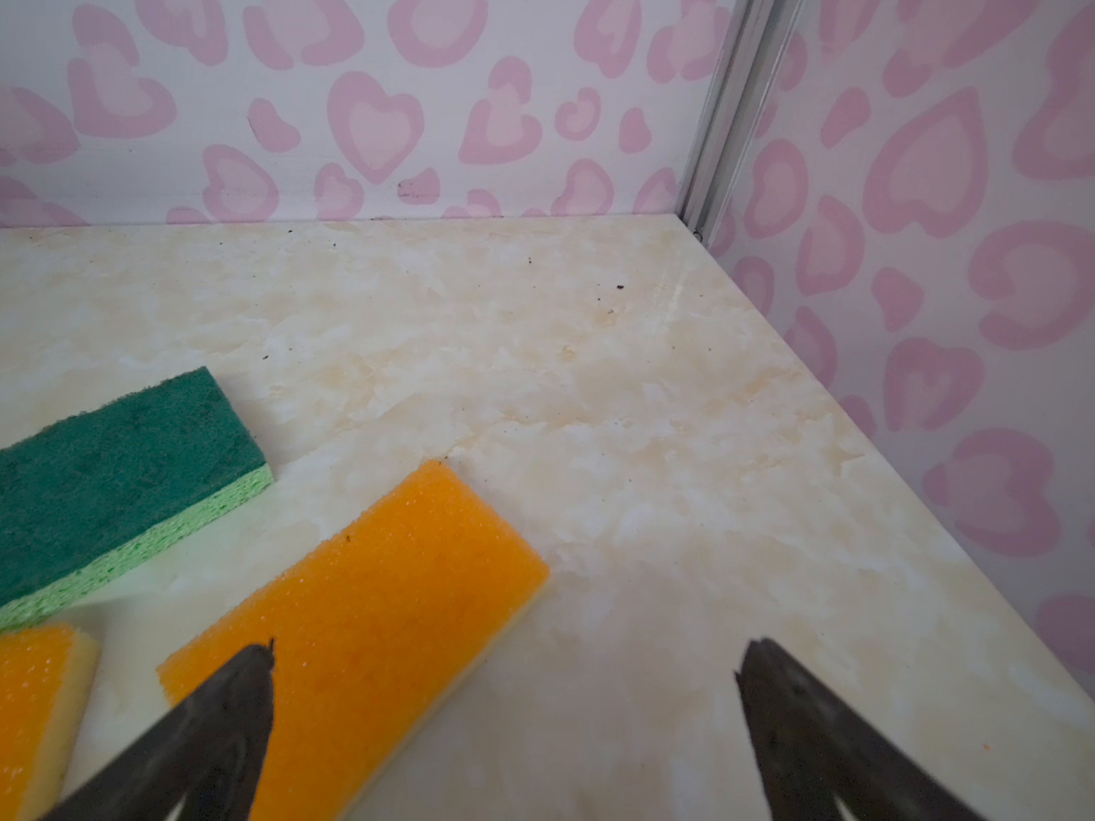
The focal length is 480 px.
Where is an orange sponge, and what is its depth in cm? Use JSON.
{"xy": [374, 604], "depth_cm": 16.9}
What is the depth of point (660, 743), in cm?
16.2
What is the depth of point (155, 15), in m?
0.314
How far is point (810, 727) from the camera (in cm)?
7.3
